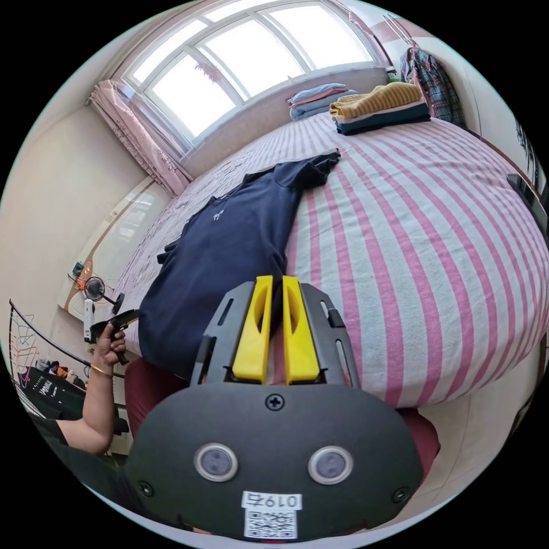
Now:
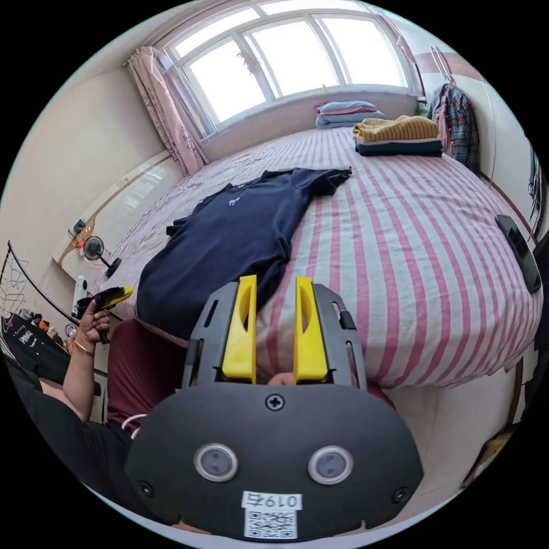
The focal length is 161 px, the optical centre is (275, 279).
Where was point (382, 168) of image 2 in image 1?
[373, 143]
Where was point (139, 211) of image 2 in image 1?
[135, 240]
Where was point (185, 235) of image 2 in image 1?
[175, 262]
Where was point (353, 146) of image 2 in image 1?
[334, 128]
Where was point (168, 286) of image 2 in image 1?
[164, 324]
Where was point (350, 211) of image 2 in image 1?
[351, 200]
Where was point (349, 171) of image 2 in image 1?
[337, 153]
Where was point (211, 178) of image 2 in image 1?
[196, 194]
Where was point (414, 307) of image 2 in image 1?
[457, 321]
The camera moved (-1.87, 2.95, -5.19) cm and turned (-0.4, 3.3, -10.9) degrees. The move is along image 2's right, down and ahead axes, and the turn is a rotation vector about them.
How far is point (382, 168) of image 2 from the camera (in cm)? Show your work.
Match in image 1: (373, 143)
Lens distortion: too large to triangulate
Depth by eye ≈ 31.8 cm
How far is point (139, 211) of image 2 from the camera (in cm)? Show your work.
Match in image 1: (135, 240)
Lens distortion: too large to triangulate
Depth by eye ≈ 121.4 cm
